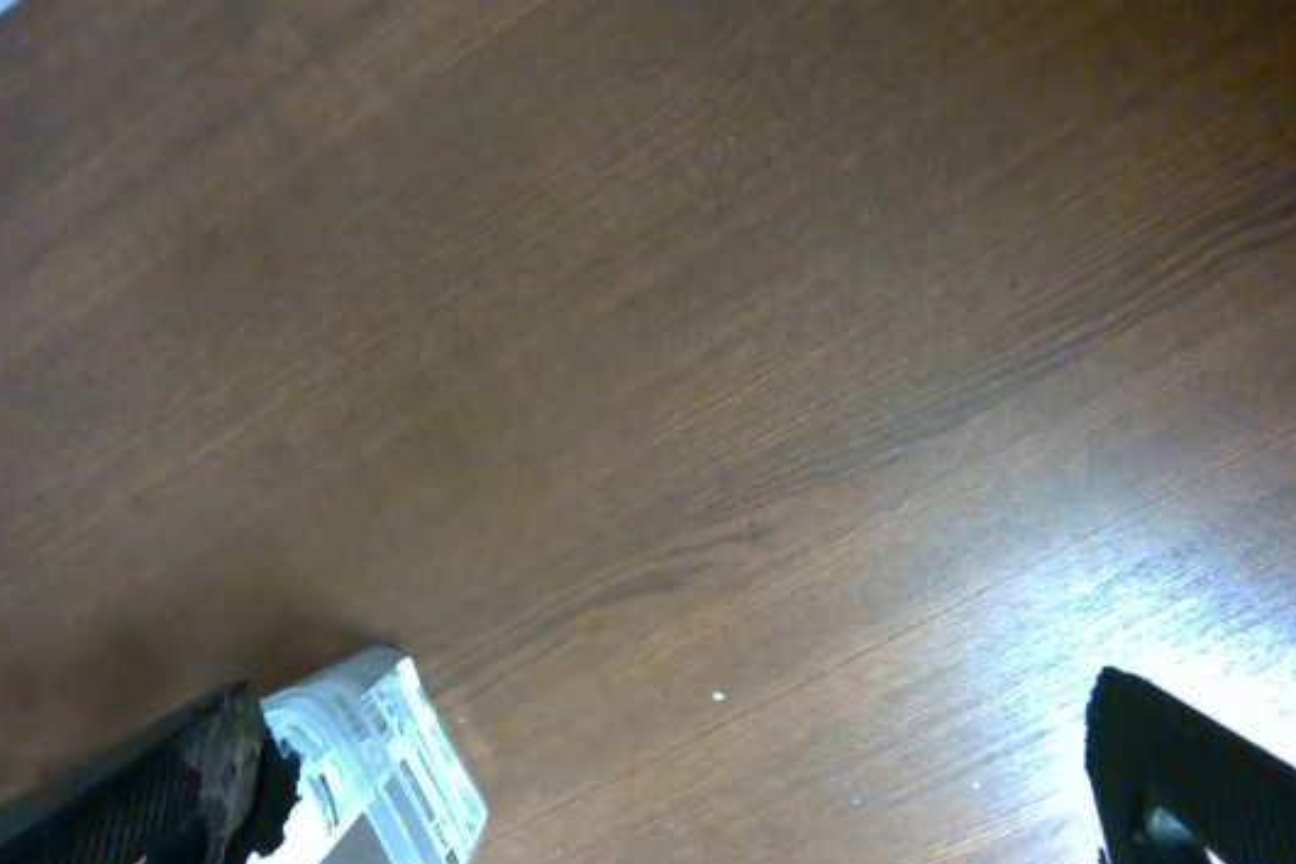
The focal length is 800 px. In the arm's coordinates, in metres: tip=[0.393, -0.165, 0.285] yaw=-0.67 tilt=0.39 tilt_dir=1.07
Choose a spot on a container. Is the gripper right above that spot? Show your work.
Container: at (386, 818)
Where the gripper would land: (691, 479)
Error right in the picture ≈ -0.119 m
Error up in the picture ≈ -0.129 m
Picture right, in the arm's axes = (cos(yaw), sin(yaw)) = (cos(-0.67), sin(-0.67)) = (0.784, -0.621)
Picture up, in the arm's axes = (-sin(yaw), cos(yaw)) = (0.621, 0.784)
Move = error right × picture right + error up × picture up = -0.119 × (0.784, -0.621) + (-0.129) × (0.621, 0.784) = (-0.173, -0.027) m
New position = tip + move = (0.393, -0.165) + (-0.173, -0.027) = (0.220, -0.192) m
Length of the move = √((-0.173)² + (-0.027)²) = 0.175 m
Lined up (within 0.02 m)? 0.175 ≥ 0.02, so no
